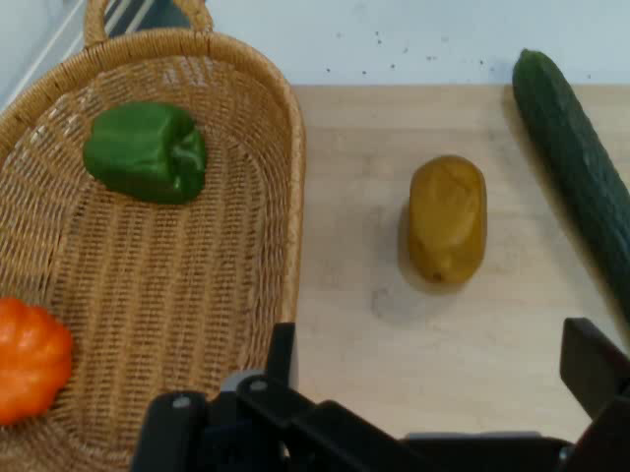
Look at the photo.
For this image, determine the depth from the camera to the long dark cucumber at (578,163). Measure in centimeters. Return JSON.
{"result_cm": 39.6}
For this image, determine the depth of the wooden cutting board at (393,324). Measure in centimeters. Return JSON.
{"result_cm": 41.2}
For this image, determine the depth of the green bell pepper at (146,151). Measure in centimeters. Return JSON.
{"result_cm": 43.6}
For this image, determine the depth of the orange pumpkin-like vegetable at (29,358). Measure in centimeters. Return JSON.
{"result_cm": 38.9}
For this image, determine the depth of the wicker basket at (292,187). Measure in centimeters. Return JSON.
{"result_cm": 38.3}
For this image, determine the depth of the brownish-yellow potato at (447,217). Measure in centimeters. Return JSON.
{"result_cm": 38.0}
